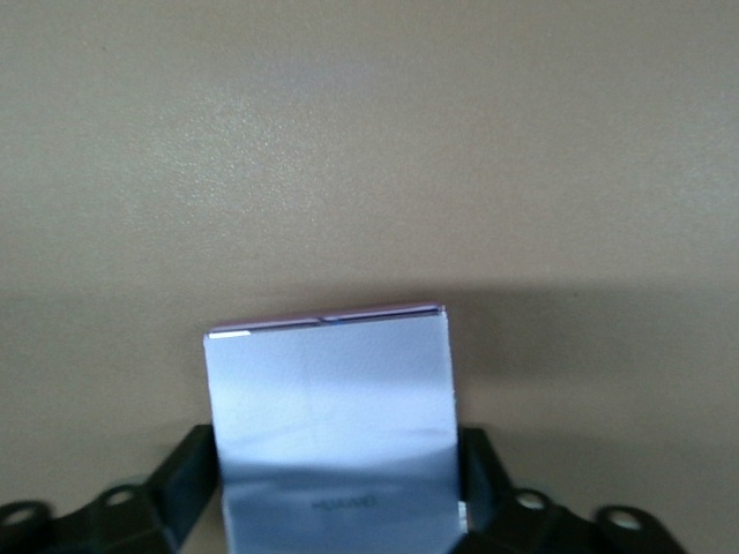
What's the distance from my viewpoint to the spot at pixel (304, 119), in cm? 14.2 cm
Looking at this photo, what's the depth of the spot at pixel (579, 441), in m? 0.148 m
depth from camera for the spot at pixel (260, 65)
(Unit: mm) 140 mm
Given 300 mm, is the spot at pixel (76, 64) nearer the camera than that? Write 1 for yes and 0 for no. 1
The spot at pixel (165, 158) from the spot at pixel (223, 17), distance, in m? 0.048 m
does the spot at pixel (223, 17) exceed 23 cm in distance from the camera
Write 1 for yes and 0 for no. 0
